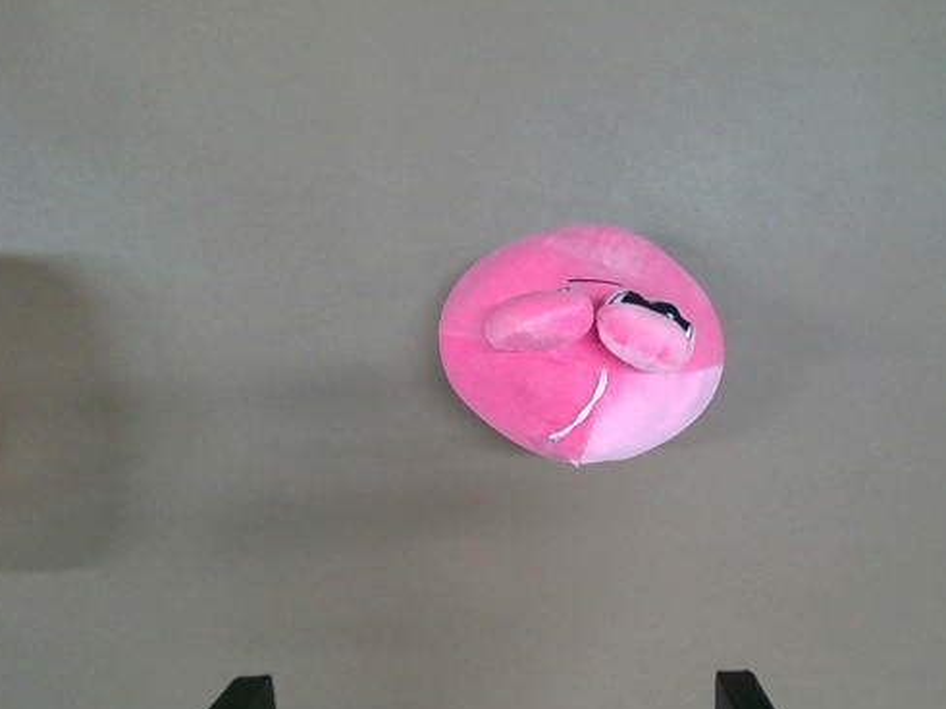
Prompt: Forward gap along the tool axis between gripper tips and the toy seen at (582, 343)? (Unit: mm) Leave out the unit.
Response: 270

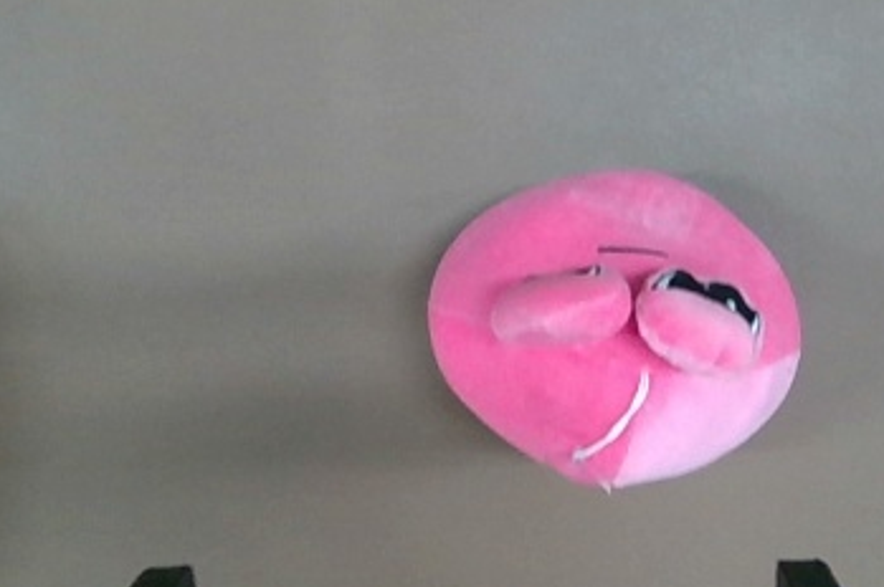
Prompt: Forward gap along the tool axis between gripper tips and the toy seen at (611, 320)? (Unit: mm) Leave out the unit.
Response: 242

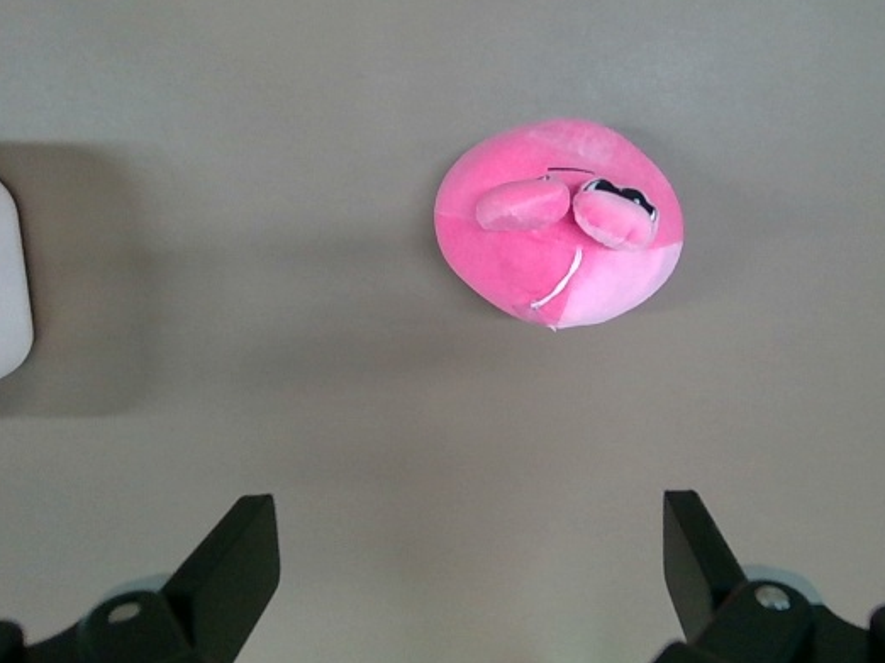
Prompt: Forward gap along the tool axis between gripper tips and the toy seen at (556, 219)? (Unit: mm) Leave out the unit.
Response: 256

